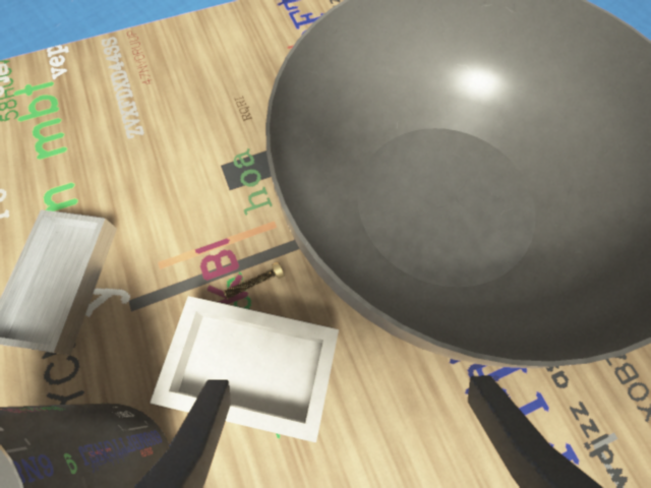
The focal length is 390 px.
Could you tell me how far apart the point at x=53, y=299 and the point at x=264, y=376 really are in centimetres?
13

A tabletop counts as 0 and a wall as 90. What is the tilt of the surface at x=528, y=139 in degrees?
31

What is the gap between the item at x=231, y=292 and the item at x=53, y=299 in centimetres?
7

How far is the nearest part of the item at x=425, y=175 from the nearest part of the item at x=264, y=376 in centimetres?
2

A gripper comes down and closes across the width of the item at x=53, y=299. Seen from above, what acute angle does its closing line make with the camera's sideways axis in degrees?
4

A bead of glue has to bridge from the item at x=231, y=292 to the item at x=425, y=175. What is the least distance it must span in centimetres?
3

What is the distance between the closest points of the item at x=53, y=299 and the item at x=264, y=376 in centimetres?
6

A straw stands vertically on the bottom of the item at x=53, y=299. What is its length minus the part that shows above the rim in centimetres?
1

